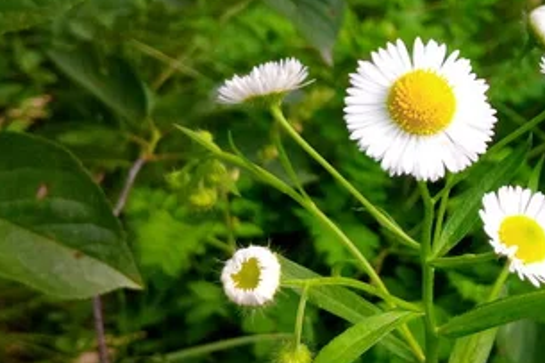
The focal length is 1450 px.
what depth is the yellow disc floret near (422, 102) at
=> I'd say 17.0 centimetres.
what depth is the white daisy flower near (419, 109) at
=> I'd say 16.9 centimetres.
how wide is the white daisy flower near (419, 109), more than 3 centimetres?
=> No
